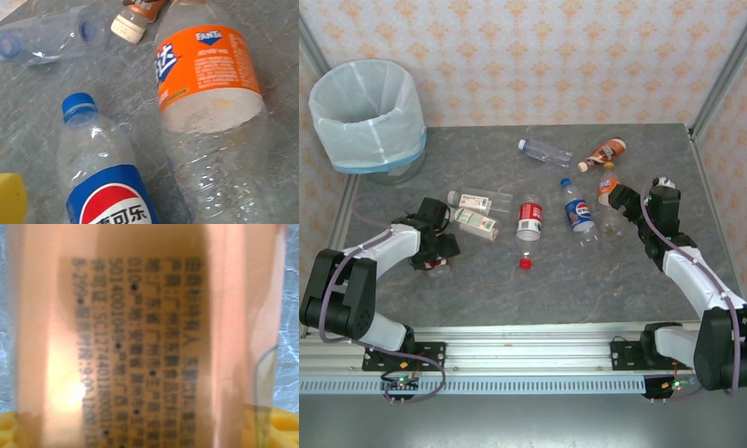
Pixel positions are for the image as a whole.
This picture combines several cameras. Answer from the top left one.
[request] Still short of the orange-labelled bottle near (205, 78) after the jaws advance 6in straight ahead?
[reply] No.
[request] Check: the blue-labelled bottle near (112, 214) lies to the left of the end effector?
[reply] Yes.
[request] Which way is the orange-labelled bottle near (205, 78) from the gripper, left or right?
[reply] Right.
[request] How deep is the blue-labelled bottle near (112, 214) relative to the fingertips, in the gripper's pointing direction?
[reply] 3.1in.
